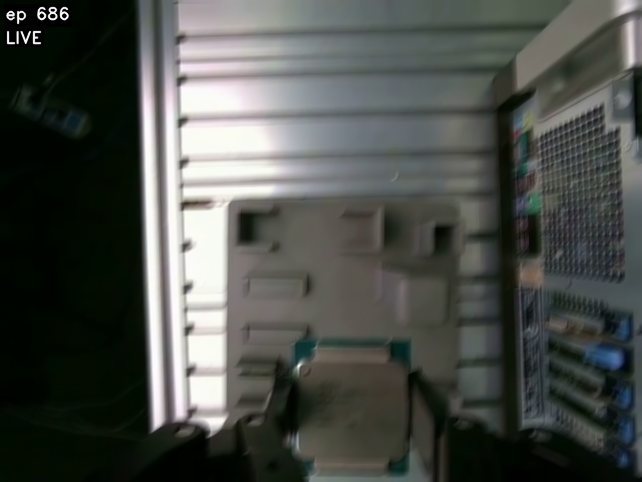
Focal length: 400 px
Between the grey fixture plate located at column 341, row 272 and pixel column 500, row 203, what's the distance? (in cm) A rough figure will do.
About 16 cm
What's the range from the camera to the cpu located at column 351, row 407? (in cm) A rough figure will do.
About 15 cm
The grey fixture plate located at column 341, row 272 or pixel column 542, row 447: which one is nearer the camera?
Pixel column 542, row 447
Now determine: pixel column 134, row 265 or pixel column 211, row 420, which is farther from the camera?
Pixel column 134, row 265
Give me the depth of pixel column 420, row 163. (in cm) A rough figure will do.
About 38 cm
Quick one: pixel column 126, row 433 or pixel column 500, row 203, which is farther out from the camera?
Pixel column 126, row 433
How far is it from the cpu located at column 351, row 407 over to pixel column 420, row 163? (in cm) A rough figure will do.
About 28 cm
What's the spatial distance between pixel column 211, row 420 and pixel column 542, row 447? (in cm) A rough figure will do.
About 34 cm
